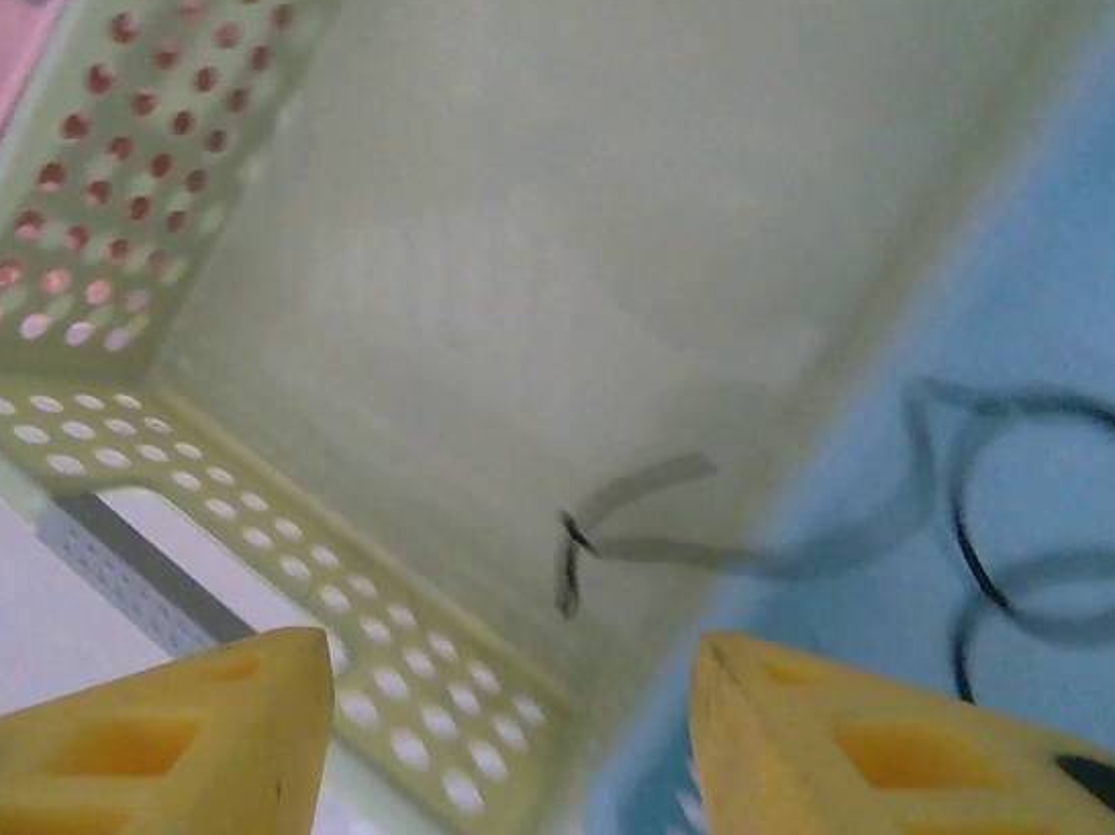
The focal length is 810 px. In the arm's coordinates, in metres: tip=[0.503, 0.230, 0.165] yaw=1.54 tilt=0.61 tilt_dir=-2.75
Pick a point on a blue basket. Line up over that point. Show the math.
Blue basket: at (1097, 197)
Spot straight below the gripper: (644, 540)
Error right in the image ≈ 0.112 m
Error up in the image ≈ 0.088 m
Image right, in the arm's axes = (cos(yaw), sin(yaw)) = (cos(1.54), sin(1.54)) = (0.031, 1.000)
Image up, in the arm's axes = (-sin(yaw), cos(yaw)) = (-1.000, 0.031)
Move = error right × image right + error up × image up = 0.112 × (0.031, 1.000) + 0.088 × (-1.000, 0.031) = (-0.085, 0.115) m
Target = tip + move = (0.503, 0.230) + (-0.085, 0.115) = (0.418, 0.345) m
Distance to move = √((-0.085)² + 0.115²) = 0.143 m
Lined up already (within 0.02 m)? 0.143 ≥ 0.02, so no
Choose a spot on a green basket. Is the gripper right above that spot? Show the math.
Green basket: at (566, 135)
Spot straight below the gripper: (644, 540)
Error right in the image ≈ -0.022 m
Error up in the image ≈ 0.118 m
Image right, in the arm's axes = (cos(yaw), sin(yaw)) = (cos(1.54), sin(1.54)) = (0.031, 1.000)
Image up, in the arm's axes = (-sin(yaw), cos(yaw)) = (-1.000, 0.031)
Move = error right × image right + error up × image up = -0.022 × (0.031, 1.000) + 0.118 × (-1.000, 0.031) = (-0.119, -0.018) m
Target = tip + move = (0.503, 0.230) + (-0.119, -0.018) = (0.384, 0.212) m
Distance to move = √((-0.119)² + (-0.018)²) = 0.120 m
Lined up (within 0.02 m)? 0.120 ≥ 0.02, so no
